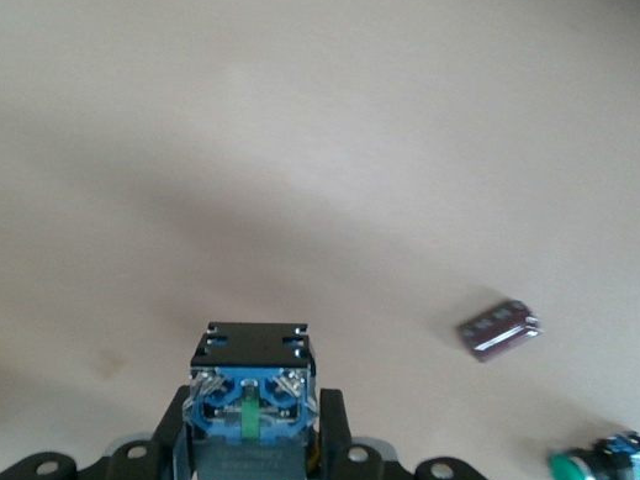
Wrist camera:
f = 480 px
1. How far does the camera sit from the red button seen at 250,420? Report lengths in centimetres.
12.4 cm
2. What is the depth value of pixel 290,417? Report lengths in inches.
4.9 in
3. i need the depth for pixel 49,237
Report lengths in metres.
0.358 m
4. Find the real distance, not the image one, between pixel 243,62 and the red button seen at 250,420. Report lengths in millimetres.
290 mm
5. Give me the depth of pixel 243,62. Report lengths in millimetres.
350 mm
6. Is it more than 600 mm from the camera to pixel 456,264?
Nope
